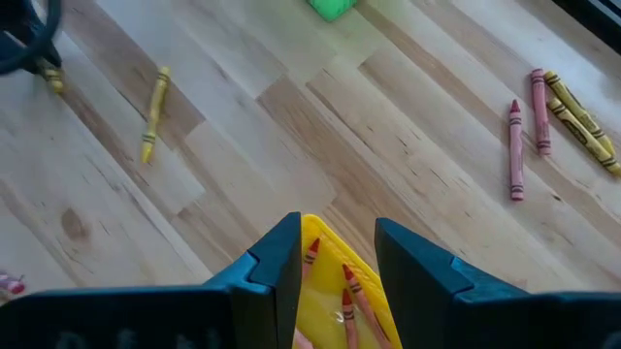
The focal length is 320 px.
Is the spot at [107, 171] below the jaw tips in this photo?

no

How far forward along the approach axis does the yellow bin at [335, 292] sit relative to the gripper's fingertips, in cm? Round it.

12 centimetres

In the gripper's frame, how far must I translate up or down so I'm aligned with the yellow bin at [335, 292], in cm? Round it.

13 centimetres down

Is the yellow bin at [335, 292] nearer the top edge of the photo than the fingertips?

no

